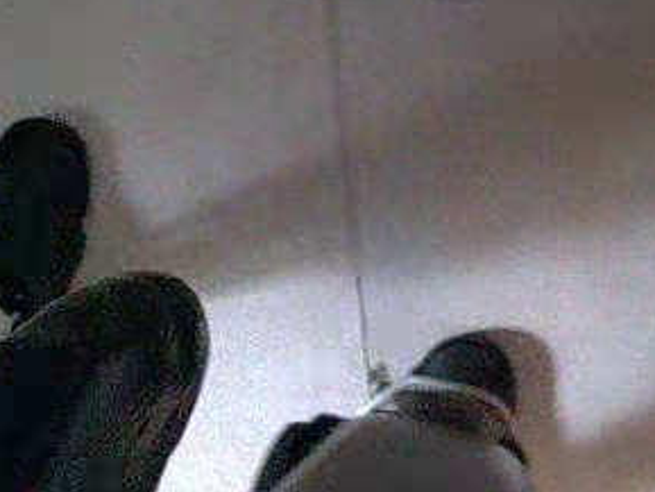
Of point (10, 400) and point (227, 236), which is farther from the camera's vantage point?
point (227, 236)

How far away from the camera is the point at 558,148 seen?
56.8 cm

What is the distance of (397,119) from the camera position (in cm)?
58.3

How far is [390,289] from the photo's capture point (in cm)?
59.2

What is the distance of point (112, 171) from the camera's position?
61.7 cm

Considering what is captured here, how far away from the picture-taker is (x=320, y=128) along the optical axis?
0.592 meters

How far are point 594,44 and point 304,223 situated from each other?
0.216 meters

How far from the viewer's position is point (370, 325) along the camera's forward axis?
59.6 centimetres

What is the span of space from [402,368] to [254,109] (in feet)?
0.628

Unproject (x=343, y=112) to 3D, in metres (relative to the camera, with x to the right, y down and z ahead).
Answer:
(0.011, -0.086, 0.589)

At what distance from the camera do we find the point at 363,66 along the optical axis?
1.917ft

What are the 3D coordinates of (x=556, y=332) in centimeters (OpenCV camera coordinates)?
(14.6, 5.5, 57.5)

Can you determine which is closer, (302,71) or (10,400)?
(10,400)

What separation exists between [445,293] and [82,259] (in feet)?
0.786

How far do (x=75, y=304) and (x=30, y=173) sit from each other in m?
0.540

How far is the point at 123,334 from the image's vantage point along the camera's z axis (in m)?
0.085

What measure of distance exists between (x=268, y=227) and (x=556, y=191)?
0.611 feet

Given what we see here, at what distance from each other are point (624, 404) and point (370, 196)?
208mm

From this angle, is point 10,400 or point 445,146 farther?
point 445,146

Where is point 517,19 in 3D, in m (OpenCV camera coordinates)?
(0.120, -0.143, 0.567)

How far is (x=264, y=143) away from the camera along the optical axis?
1.964 feet
